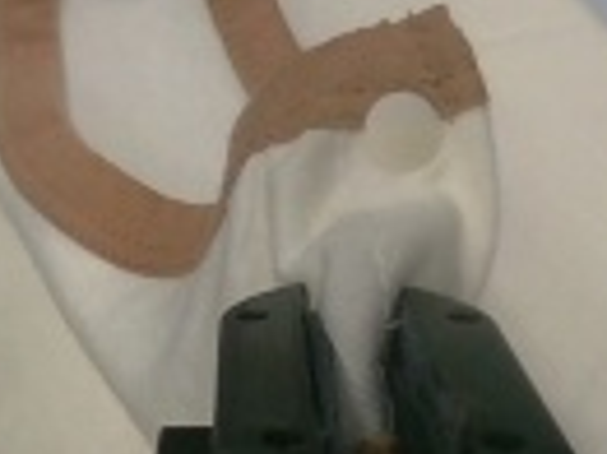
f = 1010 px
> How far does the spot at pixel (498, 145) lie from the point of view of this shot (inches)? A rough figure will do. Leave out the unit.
9
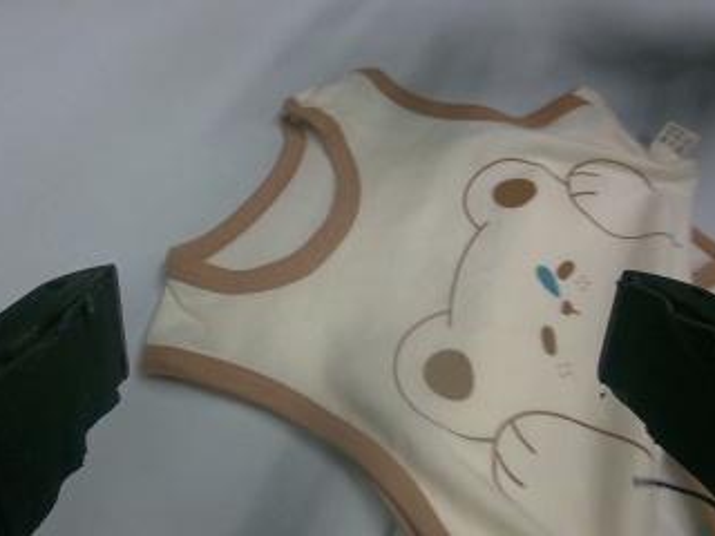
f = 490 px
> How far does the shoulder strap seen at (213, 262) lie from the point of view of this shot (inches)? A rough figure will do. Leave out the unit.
9
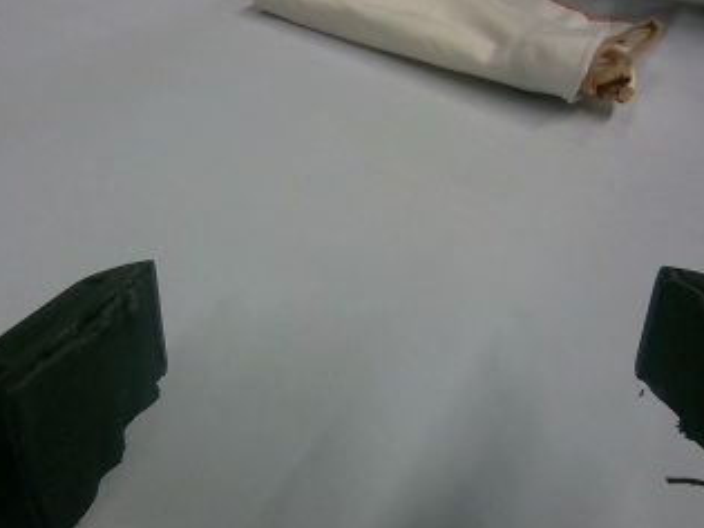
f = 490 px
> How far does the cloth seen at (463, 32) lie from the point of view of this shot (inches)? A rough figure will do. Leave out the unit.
11
